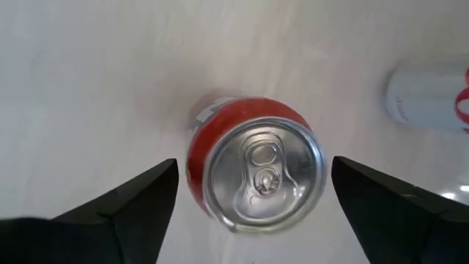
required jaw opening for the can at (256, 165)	6.3 cm.
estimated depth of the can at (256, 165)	10.1 cm.
